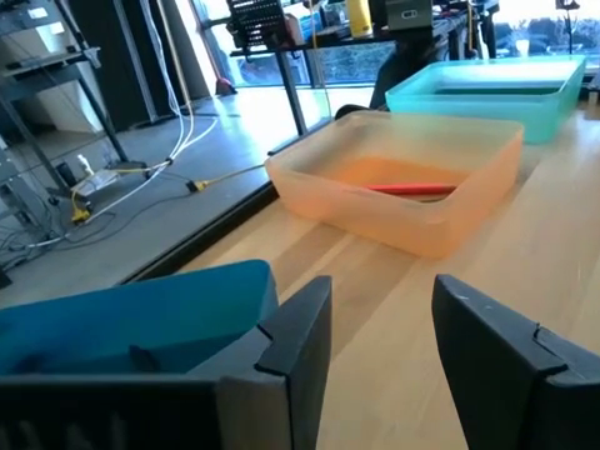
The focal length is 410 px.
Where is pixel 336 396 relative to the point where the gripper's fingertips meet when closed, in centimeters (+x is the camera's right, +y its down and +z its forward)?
(0.4, 10.1, 17.6)

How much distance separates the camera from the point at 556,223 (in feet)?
1.207

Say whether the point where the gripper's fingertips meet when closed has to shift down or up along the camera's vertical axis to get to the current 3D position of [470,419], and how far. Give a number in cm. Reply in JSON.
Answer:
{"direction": "down", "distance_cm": 1.9}

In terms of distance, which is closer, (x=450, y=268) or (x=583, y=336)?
(x=583, y=336)

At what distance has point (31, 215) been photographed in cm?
315.8

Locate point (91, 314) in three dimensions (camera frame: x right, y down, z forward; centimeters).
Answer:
(-17.7, 7.7, 36.6)

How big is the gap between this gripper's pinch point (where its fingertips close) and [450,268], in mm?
278

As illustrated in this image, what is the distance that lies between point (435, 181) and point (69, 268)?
2.633 metres

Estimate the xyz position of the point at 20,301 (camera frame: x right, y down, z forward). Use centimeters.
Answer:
(-153.4, 42.7, 239.8)

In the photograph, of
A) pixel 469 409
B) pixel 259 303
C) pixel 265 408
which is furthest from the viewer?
pixel 259 303

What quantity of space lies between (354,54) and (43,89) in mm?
2383

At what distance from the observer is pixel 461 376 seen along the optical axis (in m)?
0.081

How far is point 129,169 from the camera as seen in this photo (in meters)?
3.602

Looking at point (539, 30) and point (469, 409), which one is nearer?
point (469, 409)

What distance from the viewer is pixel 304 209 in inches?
20.28

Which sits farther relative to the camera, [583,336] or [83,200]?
[83,200]

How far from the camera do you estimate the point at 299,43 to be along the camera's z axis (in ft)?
7.758

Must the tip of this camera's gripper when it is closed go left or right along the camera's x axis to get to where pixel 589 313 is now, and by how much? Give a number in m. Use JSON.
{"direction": "right", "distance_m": 0.192}

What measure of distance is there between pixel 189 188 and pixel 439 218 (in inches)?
117.41

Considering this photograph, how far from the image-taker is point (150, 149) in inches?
164.81

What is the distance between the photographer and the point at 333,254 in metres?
0.428

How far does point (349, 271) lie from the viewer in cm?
39.6

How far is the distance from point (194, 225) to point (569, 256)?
243.3 cm

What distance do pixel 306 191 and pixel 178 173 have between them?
3.227 metres

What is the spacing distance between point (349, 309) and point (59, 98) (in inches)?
210.71

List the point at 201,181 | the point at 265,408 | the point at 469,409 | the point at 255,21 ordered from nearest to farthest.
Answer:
the point at 265,408 → the point at 469,409 → the point at 255,21 → the point at 201,181

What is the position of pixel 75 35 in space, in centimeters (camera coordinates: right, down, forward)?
(-158.3, -134.9, 306.3)
